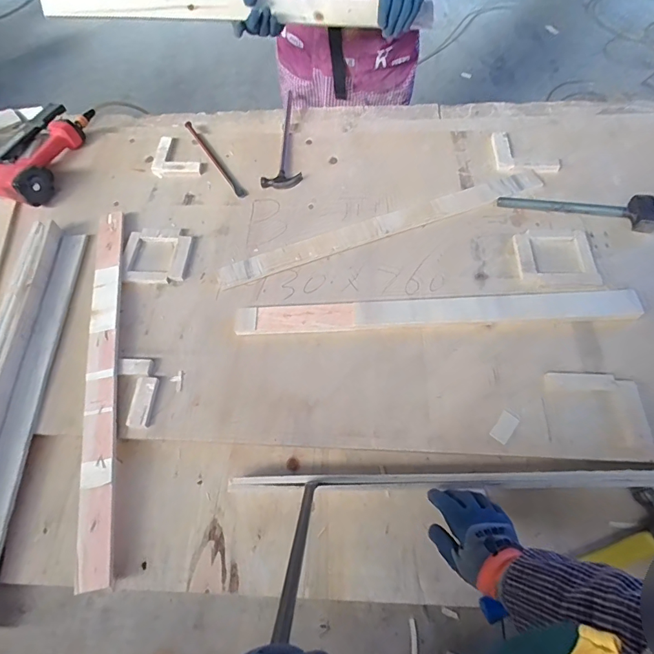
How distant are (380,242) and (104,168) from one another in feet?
2.38

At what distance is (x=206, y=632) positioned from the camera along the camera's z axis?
2.047 feet

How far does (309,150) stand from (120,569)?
3.131 ft

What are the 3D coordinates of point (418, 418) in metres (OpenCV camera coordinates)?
(0.160, 0.160, 0.729)

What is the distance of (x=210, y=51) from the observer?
2.21 m

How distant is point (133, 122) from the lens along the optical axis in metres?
1.15

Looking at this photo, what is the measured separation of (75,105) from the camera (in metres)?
2.33

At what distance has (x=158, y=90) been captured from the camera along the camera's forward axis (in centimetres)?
231.2

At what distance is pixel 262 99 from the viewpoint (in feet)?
7.60

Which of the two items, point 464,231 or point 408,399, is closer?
point 408,399

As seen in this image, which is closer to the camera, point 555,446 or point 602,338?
point 555,446

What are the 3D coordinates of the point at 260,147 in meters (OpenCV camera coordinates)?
(-0.170, -0.463, 1.072)

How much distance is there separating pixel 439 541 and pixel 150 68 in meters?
2.65

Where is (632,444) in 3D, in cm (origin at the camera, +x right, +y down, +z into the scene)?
(49.9, 19.3, 68.2)

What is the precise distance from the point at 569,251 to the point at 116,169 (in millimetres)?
1068

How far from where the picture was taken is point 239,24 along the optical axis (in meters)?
0.79

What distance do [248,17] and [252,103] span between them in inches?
68.33

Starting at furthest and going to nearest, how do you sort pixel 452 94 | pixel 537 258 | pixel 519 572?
pixel 452 94 > pixel 537 258 > pixel 519 572

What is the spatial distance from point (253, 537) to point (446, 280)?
0.60 meters

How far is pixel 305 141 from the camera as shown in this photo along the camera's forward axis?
41.96 inches

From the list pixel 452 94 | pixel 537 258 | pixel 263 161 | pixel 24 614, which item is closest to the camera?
pixel 24 614

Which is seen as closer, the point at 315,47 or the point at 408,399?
the point at 408,399

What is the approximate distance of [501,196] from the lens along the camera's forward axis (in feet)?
3.07
